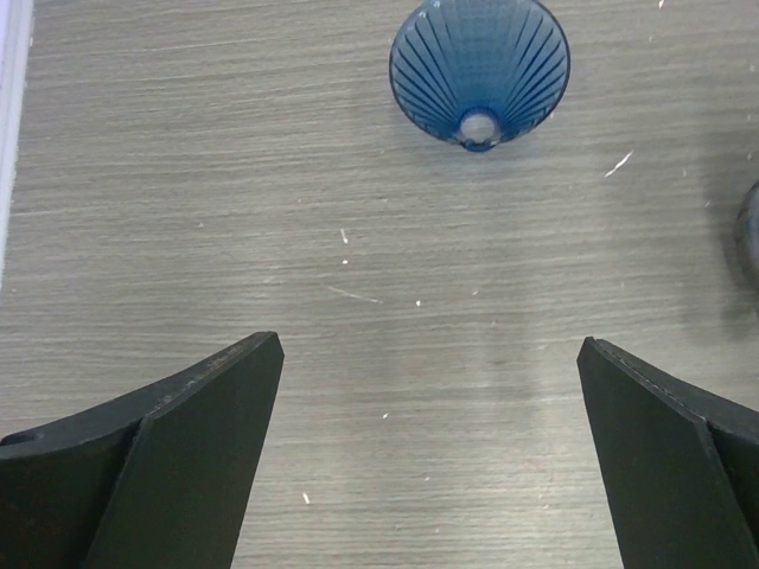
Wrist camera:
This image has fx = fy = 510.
Prompt: In this picture, the blue fluted dripper is left of the gripper or right?
A) left
B) right
Response: B

Prompt: What advance is still needed to bring the fingertips level with the blue fluted dripper?
A) 21.5 cm
B) 39.1 cm
C) 6.5 cm
D) 11.9 cm
Response: A

